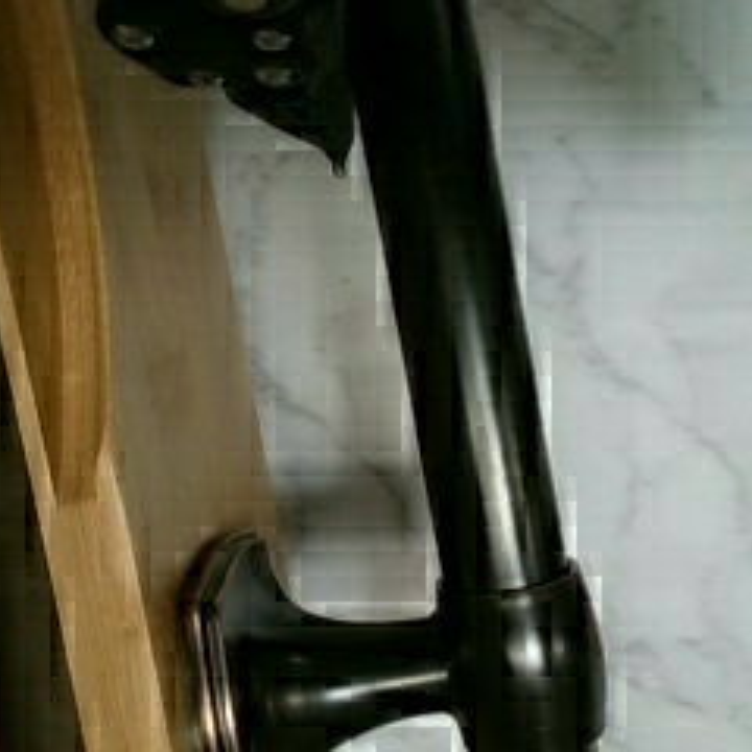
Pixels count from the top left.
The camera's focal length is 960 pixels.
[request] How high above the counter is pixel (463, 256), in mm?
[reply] 94
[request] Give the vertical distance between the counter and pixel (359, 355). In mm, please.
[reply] 0
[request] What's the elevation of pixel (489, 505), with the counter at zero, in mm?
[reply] 97
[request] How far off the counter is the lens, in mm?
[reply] 243
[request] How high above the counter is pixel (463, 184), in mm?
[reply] 93
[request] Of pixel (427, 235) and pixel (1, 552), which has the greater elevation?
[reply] pixel (1, 552)
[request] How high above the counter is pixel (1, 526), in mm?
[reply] 120
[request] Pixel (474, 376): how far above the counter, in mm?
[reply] 96
